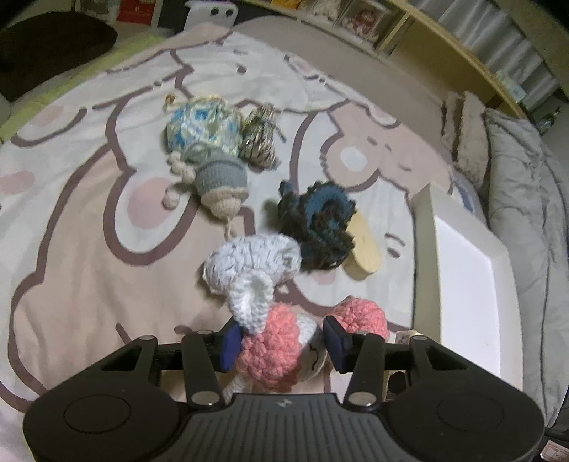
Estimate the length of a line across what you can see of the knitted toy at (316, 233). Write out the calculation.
True size ~ 8.1 cm
Edges: (316, 182), (316, 269)
Apparent size = 269 - 182 = 87 px
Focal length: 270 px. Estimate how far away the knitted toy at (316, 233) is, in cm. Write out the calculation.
Distance = focal length * true size / apparent size = 270 * 8.1 / 87 = 25.1 cm
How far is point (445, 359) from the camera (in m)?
0.077
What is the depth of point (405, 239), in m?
0.350
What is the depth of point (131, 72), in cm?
26.4
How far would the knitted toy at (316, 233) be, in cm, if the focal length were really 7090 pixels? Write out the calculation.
Distance = focal length * true size / apparent size = 7090 * 8.1 / 87 = 660.1 cm
